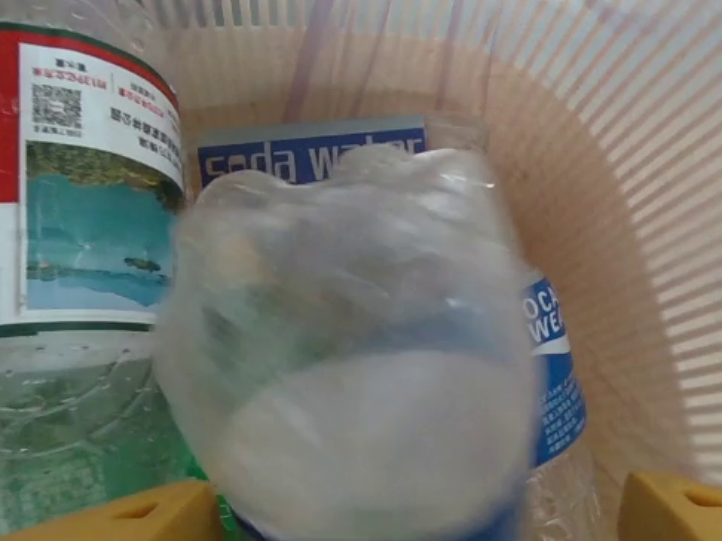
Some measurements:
Operator: State the up/down offset of the red-labelled bottle at (61, 159) from the gripper's pointing line in the gripper frame. No need to be exact. Reply in plain English.
Robot: To bring the jaws onto the red-labelled bottle at (61, 159) vertically in the wrist view, the gripper should travel 0.04 m up.
Operator: How far to go forward till I'm level with the red-labelled bottle at (61, 159)? No need to be exact. Reply in plain English.
Robot: The forward distance from the fingertips along the tool axis to the red-labelled bottle at (61, 159) is 0.05 m.
Operator: which way to nudge the arm for the red-labelled bottle at (61, 159), left or right
Reply in plain English.
Robot: From the hand's current position, the red-labelled bottle at (61, 159) is to the left.
